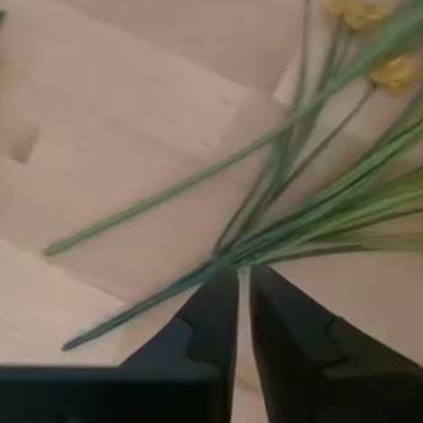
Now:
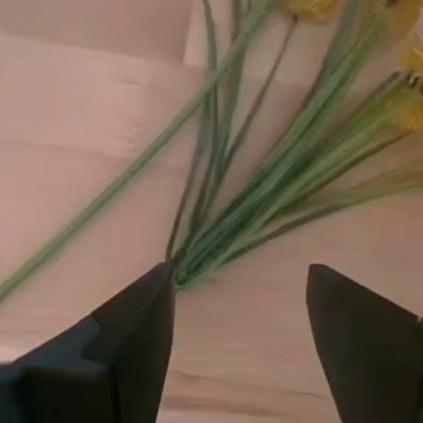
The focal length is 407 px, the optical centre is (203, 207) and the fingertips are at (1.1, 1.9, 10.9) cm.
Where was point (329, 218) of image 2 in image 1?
[352, 255]
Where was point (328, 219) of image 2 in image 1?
[351, 256]
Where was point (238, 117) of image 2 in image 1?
[303, 153]
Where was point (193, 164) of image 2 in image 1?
[257, 181]
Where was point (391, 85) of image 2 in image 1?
out of view
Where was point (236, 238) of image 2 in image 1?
[274, 249]
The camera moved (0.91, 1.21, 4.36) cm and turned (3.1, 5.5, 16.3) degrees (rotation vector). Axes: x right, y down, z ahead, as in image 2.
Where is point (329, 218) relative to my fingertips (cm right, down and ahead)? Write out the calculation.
Match in image 1: (352, 255)
Lens distortion: small
With the camera's turn undone = (352, 255) rotated by (-3.1, -5.5, -16.3) degrees = (320, 238)
Shift in y = 238 - 218 = 20 px
Pixels from centre = 238 - 207 = 31 px
Depth = (focal length × move down - pixels from centre × move ahead) / shift = (407 × 1.21 - 31 × 4.36) / 20 = (492.47 - 135.16) / 20 = 357.31 / 20 = 17.9 cm
Right of the camera = (x - centre x) × depth / focal length = (329 - 203) × 17.9 / 407 = 5.5 cm
Down from the camera = (y - centre y) × depth / focal length = (218 - 207) × 17.9 / 407 = 0.5 cm
From the fingertips = (right, down, depth) - fingertips = (5.5, 0.5, 17.9) - (1.1, 1.9, 10.9) = (4.4, -1.4, 7.0) cm
Is that point where the fingertips would close? no
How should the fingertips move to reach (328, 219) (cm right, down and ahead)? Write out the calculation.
Match in image 1: (351, 256)
Lens distortion: small
With the camera's turn undone = (351, 256) rotated by (-3.1, -5.5, -16.3) degrees = (320, 239)
Shift in y = 239 - 219 = 20 px
Pixels from centre = 239 - 207 = 32 px
Depth = (focal length × move down - pixels from centre × move ahead) / shift = (407 × 1.21 - 32 × 4.36) / 20 = (492.47 - 139.52) / 20 = 352.95 / 20 = 17.6 cm
Right of the camera = (x - centre x) × depth / focal length = (328 - 203) × 17.6 / 407 = 5.4 cm
Down from the camera = (y - centre y) × depth / focal length = (219 - 207) × 17.6 / 407 = 0.5 cm
From the fingertips = (right, down, depth) - fingertips = (5.4, 0.5, 17.6) - (1.1, 1.9, 10.9) = (4.3, -1.4, 6.7) cm
Is that point where the fingertips would close? no
